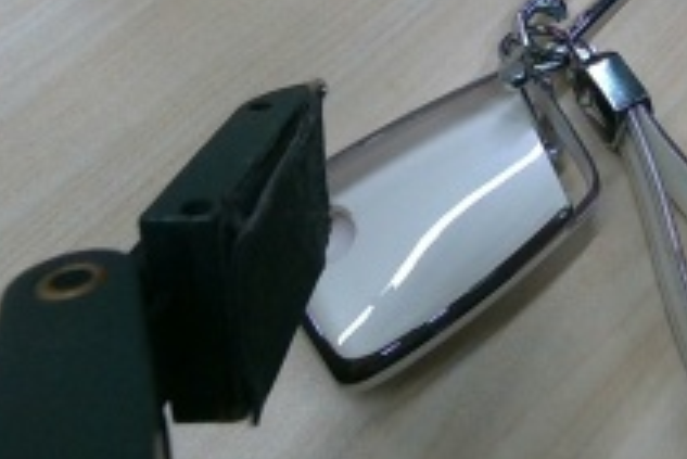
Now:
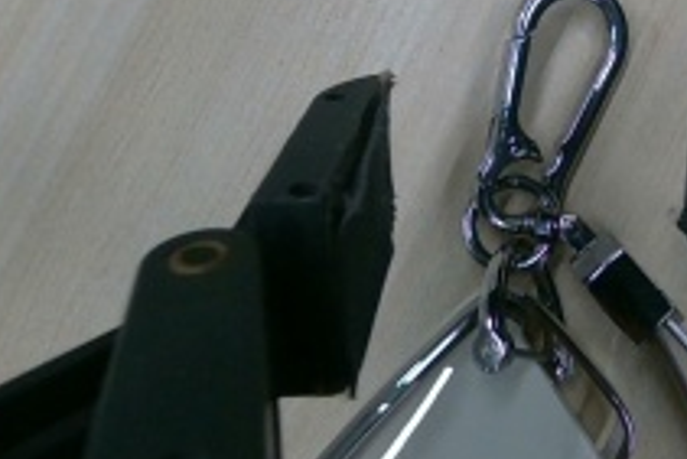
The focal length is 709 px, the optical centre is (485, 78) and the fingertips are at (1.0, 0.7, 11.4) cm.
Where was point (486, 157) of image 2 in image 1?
[529, 0]
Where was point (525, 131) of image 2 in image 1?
out of view
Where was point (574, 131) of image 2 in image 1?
[592, 12]
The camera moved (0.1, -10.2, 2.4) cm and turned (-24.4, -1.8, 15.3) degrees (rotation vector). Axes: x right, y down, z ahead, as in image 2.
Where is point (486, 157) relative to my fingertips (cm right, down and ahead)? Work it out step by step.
In image 1: (529, 0)
Lens distortion: small
Without the rotation = (529, 0) rotated by (24.4, 1.8, -15.3) degrees = (489, -354)
Parallax in y = -354 - 157 = -511 px
Pixels from centre = -354 - 78 = -432 px
Depth = (focal length * move down - pixels from centre * move ahead) / parallax = (709 * (-10.2) - (-432) * 2.4) / (-511) = (-7231.8 - (-1036.8)) / (-511) = -6195 / (-511) = 12.1 cm
Right of the camera = (x - centre x) * depth / focal length = (486 - 485) * 12.1 / 709 = 0.0 cm
Down from the camera = (y - centre y) * depth / focal length = (157 - 78) * 12.1 / 709 = 1.3 cm
From the fingertips = (right, down, depth) - fingertips = (0.0, 1.3, 12.1) - (1.0, 0.7, 11.4) = (-1.0, 0.6, 0.7) cm
Between the fingers? maybe
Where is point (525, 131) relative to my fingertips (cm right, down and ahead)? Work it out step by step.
In image 1: out of view, so can't triangulate
Estimated depth: about 12.9 cm
Right of the camera = (x - centre x) * depth / focal length = (525 - 485) * 12.9 / 709 = 0.7 cm
Down from the camera = (y - centre y) * depth / focal length = (131 - 78) * 12.9 / 709 = 1.0 cm
From the fingertips = (right, down, depth) - fingertips = (0.7, 1.0, 12.9) - (1.0, 0.7, 11.4) = (-0.3, 0.3, 1.5) cm
Between the fingers? maybe
